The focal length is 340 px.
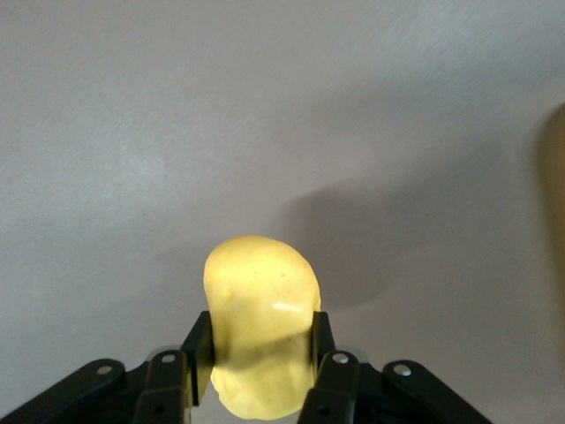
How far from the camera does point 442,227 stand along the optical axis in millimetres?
250

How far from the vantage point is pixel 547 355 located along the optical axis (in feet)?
0.894

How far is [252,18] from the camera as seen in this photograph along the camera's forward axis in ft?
0.723

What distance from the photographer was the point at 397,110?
0.231 m

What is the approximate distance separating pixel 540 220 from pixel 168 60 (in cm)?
28.6

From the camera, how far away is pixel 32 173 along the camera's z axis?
0.251m

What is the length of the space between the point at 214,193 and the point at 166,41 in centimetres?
10.6

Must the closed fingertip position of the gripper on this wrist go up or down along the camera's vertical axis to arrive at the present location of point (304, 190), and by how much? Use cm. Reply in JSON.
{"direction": "up", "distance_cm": 8.1}

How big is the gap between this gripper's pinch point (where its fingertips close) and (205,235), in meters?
0.117

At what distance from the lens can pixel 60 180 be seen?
252 millimetres

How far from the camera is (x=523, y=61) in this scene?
0.221 m

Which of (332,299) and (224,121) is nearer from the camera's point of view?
(224,121)

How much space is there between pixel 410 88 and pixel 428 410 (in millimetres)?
199

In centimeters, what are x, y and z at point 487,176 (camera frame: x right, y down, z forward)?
(14.3, -2.8, 24.0)

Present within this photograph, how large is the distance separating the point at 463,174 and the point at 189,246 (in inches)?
8.14

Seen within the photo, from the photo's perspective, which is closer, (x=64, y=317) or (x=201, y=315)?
(x=201, y=315)

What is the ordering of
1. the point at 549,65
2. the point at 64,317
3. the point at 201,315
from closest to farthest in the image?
1. the point at 201,315
2. the point at 549,65
3. the point at 64,317

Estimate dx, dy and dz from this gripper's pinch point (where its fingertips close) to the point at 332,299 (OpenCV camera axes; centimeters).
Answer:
(4.7, 0.3, 10.4)

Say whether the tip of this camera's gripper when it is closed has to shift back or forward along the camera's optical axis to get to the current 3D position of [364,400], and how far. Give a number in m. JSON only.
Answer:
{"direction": "back", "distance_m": 0.059}

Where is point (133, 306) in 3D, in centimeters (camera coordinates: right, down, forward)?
(-12.3, 7.4, 27.6)

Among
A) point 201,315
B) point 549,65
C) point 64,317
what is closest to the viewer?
point 201,315

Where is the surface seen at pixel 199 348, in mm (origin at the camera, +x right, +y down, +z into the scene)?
(-32, 50, 128)

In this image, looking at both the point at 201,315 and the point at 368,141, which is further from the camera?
the point at 368,141

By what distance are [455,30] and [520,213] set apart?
0.135 metres

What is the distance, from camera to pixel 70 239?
26.4cm

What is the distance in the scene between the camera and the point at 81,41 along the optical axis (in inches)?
8.95

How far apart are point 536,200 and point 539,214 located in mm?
11
